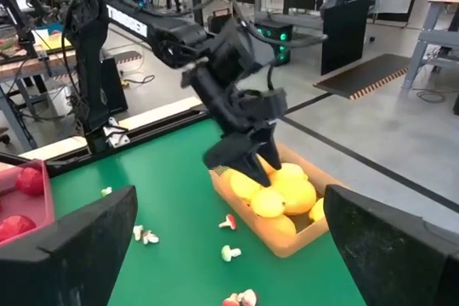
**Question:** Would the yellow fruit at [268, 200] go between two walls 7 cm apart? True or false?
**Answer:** True

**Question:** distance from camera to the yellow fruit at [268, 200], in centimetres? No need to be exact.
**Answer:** About 49 cm

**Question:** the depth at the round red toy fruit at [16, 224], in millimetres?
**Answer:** About 544 mm

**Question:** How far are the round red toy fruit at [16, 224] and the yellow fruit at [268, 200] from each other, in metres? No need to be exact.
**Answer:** About 0.49 m

